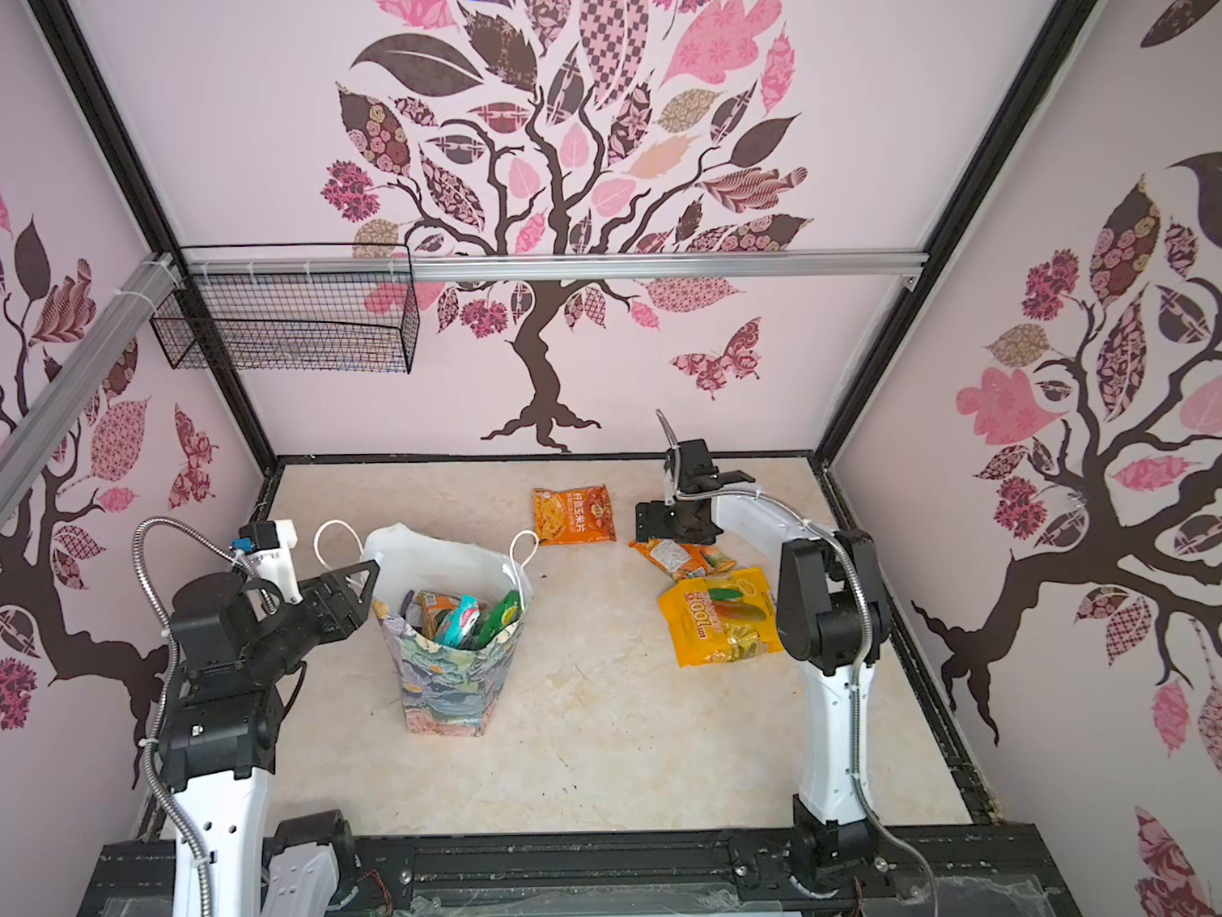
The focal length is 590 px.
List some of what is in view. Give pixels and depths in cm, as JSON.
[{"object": "teal snack packet", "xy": [464, 626], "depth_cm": 73.9}, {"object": "patterned paper gift bag", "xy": [451, 617], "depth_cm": 73.8}, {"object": "green white snack bag", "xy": [507, 610], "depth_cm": 77.2}, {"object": "orange mango snack bag", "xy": [435, 606], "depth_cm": 90.5}, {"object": "black base frame", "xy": [972, 900], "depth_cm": 74.0}, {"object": "orange snack packet", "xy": [581, 515], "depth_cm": 110.8}]
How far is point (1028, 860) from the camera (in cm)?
77.8
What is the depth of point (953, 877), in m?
0.752
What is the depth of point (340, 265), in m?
0.909
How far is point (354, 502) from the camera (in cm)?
116.2
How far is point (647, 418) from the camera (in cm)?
123.8
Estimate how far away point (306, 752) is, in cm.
85.4
